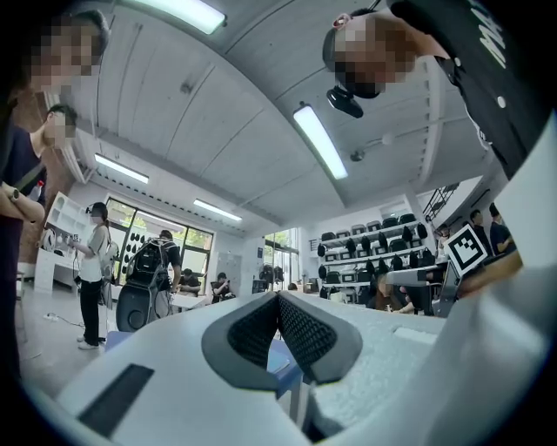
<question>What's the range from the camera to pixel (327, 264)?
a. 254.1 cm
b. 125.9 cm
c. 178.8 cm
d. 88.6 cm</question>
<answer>a. 254.1 cm</answer>
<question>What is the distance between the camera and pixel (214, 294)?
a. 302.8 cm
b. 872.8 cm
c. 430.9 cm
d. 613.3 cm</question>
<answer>a. 302.8 cm</answer>
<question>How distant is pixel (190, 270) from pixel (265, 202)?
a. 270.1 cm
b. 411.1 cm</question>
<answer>a. 270.1 cm</answer>
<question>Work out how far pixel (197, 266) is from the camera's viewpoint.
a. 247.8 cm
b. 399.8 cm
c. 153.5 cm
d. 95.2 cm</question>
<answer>b. 399.8 cm</answer>
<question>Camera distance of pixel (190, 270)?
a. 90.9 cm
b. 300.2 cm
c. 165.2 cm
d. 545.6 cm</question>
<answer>b. 300.2 cm</answer>
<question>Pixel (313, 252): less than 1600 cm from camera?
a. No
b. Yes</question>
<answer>b. Yes</answer>
